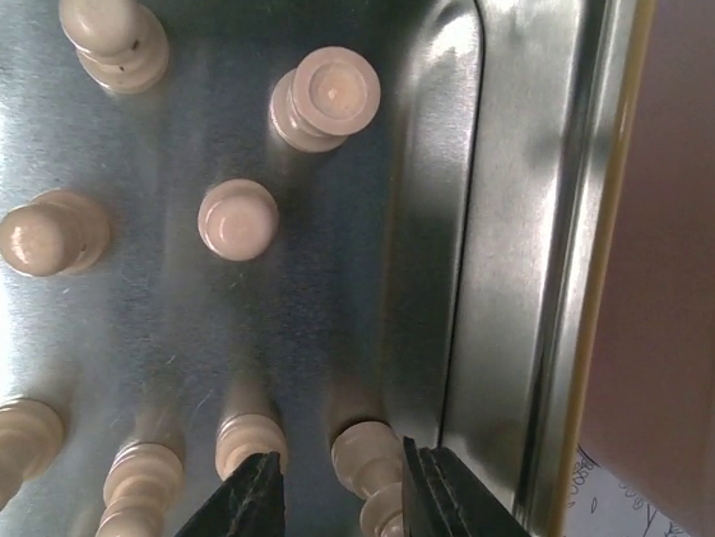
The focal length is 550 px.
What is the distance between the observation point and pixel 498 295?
11.2cm

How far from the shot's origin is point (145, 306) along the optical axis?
0.114 metres

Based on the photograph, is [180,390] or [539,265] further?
[180,390]

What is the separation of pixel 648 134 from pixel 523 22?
0.036 metres

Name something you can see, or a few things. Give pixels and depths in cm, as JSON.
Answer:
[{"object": "tin wall", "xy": [451, 231], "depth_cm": 12.8}]

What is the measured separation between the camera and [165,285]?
11.5 centimetres

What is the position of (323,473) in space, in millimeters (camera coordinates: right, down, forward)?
(-8, 49, 129)

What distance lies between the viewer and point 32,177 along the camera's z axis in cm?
10.6

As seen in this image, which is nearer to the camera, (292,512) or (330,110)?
(330,110)

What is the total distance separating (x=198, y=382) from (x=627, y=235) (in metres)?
0.100

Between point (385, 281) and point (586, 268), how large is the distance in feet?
0.171

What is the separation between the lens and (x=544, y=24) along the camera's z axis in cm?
9.8

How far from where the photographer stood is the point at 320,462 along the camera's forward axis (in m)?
0.129

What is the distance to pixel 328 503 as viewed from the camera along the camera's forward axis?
0.428 feet

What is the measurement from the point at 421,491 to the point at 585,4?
0.254ft

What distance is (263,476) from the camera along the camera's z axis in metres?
0.080

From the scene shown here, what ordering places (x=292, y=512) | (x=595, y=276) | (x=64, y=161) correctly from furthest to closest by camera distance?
(x=292, y=512) > (x=64, y=161) > (x=595, y=276)

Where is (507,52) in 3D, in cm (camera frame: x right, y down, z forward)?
(3.1, -4.4, 11.5)
